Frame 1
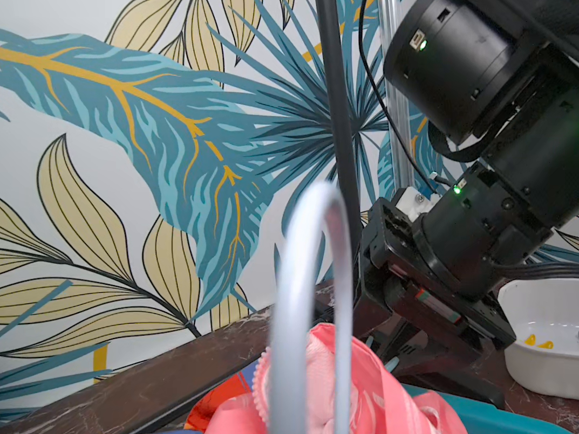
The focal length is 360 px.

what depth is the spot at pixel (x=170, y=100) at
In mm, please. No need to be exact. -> Roughly 646 mm from the viewpoint.
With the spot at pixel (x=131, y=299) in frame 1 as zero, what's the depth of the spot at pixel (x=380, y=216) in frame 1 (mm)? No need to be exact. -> Something like -425 mm.
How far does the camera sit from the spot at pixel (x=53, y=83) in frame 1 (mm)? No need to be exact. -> Around 579 mm.
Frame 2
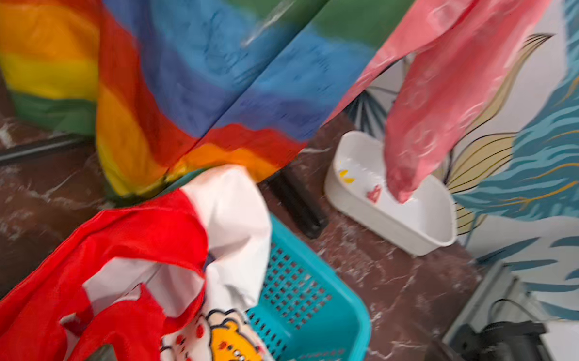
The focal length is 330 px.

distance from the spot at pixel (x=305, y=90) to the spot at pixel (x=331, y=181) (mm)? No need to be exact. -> Roughly 337 mm in a straight line.
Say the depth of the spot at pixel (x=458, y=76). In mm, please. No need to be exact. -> The depth is 396 mm.
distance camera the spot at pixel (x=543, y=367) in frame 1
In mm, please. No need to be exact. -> That's 336 mm.
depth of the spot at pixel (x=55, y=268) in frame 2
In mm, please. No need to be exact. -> Estimated at 247 mm.
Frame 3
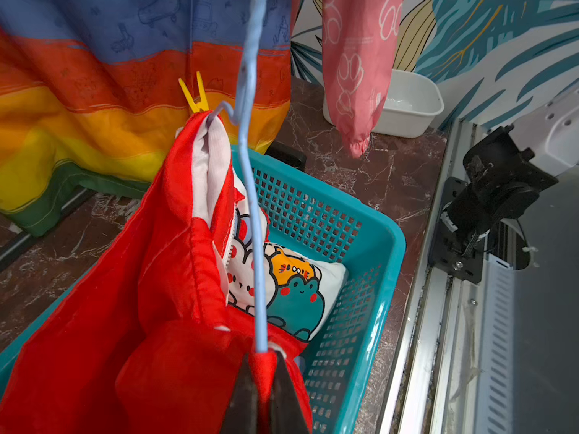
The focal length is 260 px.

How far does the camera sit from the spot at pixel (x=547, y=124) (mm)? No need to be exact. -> It's about 312 mm away.
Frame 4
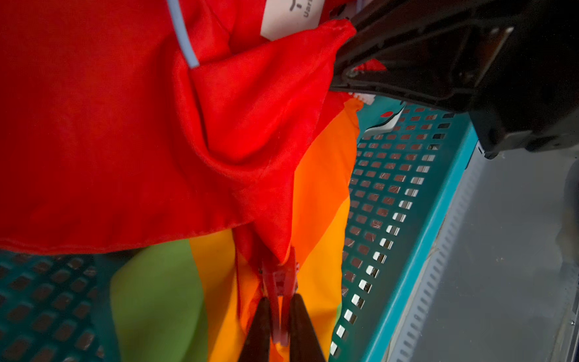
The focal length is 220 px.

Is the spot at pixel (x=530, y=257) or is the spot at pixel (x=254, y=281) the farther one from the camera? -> It would be the spot at pixel (x=530, y=257).
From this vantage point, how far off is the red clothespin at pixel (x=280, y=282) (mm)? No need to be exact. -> Approximately 106 mm.
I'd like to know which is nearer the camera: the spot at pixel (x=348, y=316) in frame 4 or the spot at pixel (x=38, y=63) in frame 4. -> the spot at pixel (x=38, y=63) in frame 4
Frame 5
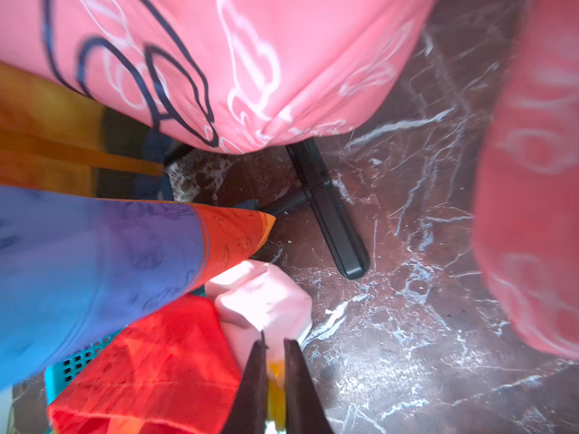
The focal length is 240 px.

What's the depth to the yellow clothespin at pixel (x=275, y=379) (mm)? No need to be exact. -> About 82 mm from the camera.
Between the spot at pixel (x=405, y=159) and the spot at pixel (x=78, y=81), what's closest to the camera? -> The spot at pixel (x=78, y=81) is closest.
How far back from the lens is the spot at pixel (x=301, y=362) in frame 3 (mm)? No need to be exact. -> I'd say 311 mm.
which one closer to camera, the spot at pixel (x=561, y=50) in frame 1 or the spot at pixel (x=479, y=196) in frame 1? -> The spot at pixel (x=561, y=50) in frame 1, it seems.
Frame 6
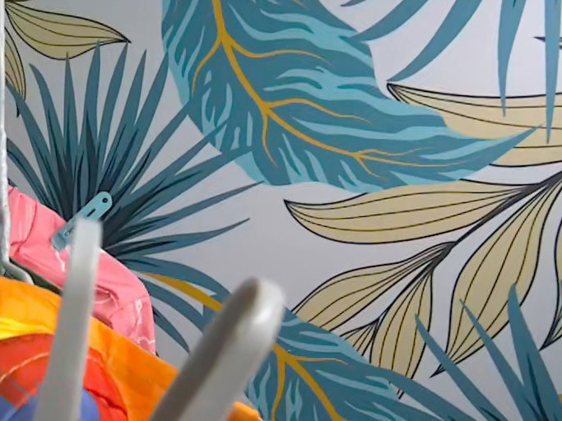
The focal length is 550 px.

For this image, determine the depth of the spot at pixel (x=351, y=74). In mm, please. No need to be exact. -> 706 mm.
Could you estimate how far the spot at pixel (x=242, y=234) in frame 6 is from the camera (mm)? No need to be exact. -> Looks like 731 mm.
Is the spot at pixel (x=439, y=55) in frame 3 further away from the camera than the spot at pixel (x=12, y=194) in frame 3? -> yep
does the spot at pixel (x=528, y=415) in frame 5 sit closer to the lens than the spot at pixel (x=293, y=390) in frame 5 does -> nope
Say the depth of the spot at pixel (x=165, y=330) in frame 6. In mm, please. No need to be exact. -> Its depth is about 754 mm.
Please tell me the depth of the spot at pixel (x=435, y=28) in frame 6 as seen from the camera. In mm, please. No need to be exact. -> Roughly 694 mm.
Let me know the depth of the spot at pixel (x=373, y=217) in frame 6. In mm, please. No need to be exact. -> 709 mm from the camera.
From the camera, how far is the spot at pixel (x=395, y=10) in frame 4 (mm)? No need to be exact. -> Roughly 92 mm.
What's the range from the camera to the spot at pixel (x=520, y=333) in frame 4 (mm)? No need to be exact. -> Somewhere near 396 mm.
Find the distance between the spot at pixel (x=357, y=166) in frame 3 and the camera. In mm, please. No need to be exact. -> 527 mm or so.
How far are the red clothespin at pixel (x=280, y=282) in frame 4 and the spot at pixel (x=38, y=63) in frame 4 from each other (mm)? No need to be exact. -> ~132 mm
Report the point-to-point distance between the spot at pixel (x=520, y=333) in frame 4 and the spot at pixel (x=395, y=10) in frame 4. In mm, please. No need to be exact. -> They're about 556 mm apart.
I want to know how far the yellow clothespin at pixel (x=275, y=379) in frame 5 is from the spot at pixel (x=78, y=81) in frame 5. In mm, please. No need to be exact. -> I'd say 201 mm.
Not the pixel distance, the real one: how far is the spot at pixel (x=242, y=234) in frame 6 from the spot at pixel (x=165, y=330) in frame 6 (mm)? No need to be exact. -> Somewhere around 163 mm.
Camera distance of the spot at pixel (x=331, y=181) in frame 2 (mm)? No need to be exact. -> Depth: 578 mm.
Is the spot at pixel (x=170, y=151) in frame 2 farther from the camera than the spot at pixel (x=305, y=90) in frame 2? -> yep
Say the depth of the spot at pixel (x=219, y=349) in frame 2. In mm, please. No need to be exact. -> Estimated at 309 mm.
